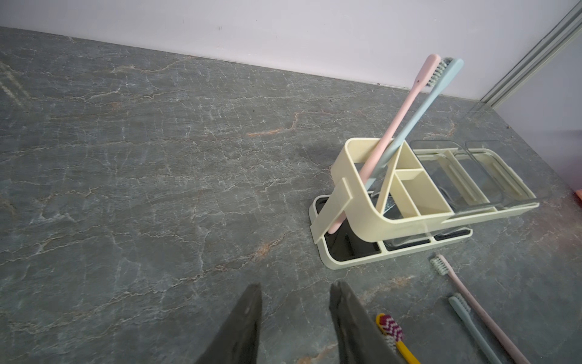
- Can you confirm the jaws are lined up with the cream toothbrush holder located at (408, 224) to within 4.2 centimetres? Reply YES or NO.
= NO
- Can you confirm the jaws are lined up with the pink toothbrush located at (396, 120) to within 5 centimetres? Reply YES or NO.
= NO
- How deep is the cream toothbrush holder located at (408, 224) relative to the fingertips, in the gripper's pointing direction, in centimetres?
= 5.9
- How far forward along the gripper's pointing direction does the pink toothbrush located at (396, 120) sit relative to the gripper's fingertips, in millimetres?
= 122
